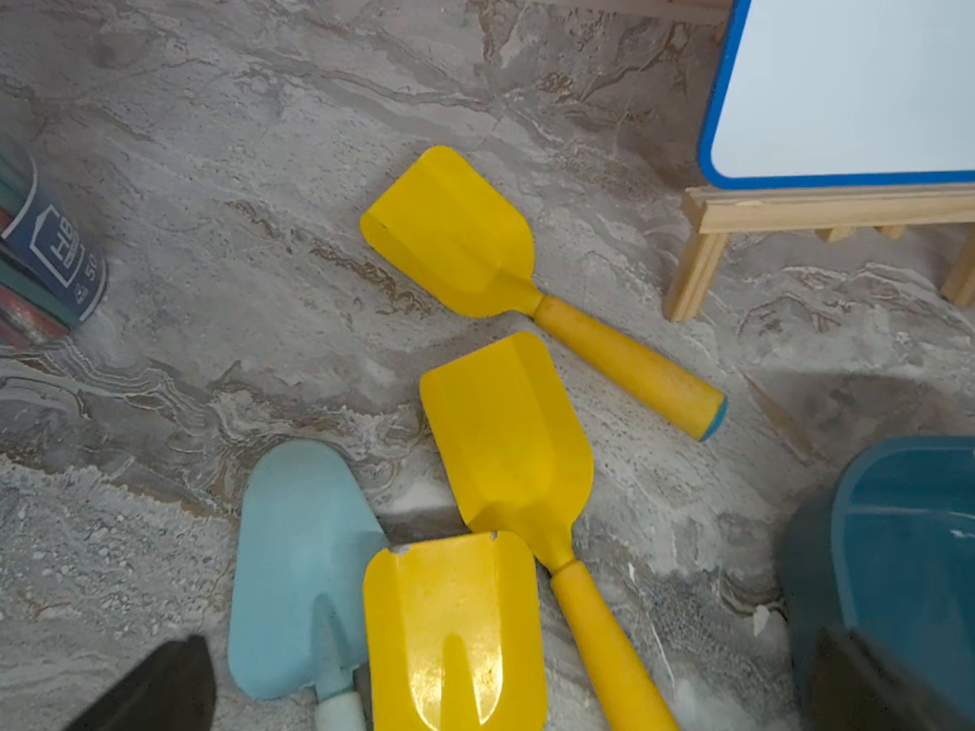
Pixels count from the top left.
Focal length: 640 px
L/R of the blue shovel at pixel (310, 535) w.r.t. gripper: left
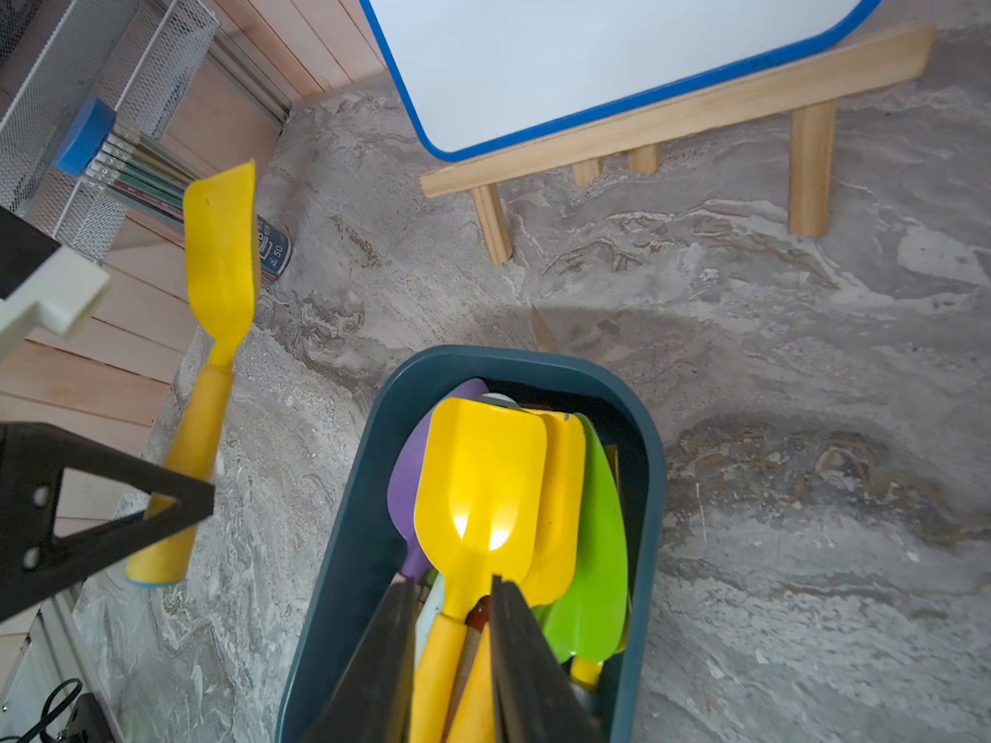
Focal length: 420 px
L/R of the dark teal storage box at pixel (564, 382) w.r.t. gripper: right
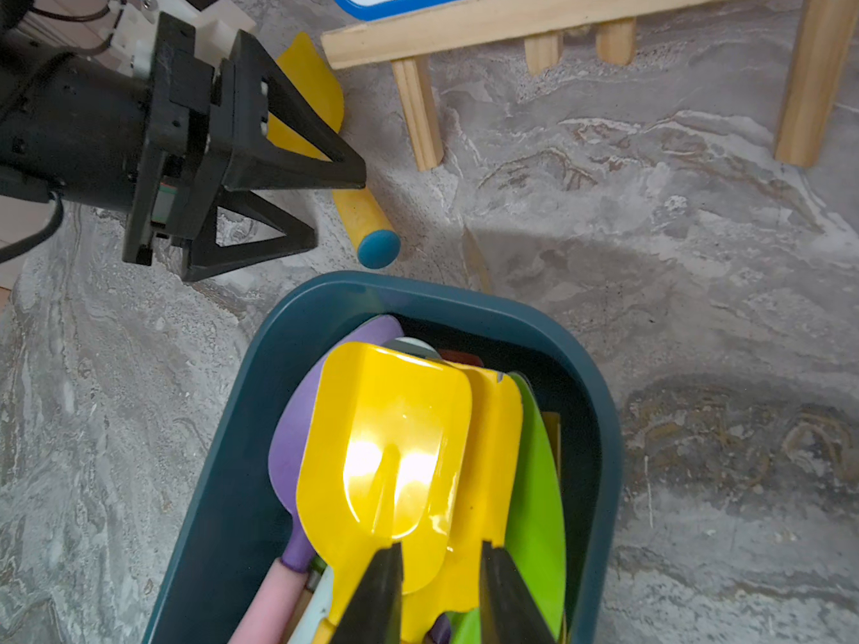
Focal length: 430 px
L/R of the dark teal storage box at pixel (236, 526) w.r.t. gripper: left
